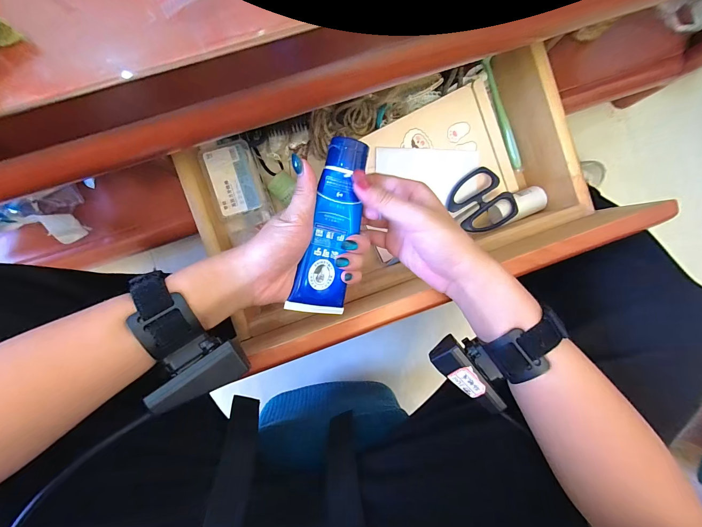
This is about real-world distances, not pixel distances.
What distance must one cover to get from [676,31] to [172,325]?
0.931 meters

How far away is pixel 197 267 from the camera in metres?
0.223

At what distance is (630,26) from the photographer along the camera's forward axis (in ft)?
1.851

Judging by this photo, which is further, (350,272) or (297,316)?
(297,316)

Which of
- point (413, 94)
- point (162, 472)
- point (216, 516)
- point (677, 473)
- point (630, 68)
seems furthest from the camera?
point (630, 68)

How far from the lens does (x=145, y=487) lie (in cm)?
27.1

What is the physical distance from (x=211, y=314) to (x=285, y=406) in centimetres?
35.1

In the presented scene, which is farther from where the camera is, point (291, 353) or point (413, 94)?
point (413, 94)

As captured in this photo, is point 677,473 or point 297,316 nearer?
point 677,473

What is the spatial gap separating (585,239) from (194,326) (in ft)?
1.185

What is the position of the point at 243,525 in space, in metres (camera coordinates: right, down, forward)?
(-0.091, 0.224, 0.258)

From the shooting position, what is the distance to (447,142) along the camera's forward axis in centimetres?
41.5

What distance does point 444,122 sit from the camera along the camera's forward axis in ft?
1.350

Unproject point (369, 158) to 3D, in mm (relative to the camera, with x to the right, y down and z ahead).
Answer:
(25, -140, 403)

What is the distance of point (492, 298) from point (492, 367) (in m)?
0.067

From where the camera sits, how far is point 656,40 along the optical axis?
561 millimetres

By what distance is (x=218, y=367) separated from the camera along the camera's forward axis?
0.745ft

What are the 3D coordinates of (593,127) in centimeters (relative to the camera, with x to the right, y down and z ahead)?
(60.7, -34.1, 75.9)

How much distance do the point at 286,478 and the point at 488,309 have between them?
0.247 meters

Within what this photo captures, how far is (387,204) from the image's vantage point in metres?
0.227

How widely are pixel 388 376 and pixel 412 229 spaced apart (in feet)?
1.521

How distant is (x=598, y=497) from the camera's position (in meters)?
0.218

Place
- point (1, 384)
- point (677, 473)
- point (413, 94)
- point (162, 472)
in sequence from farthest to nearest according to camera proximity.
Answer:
point (413, 94), point (162, 472), point (677, 473), point (1, 384)
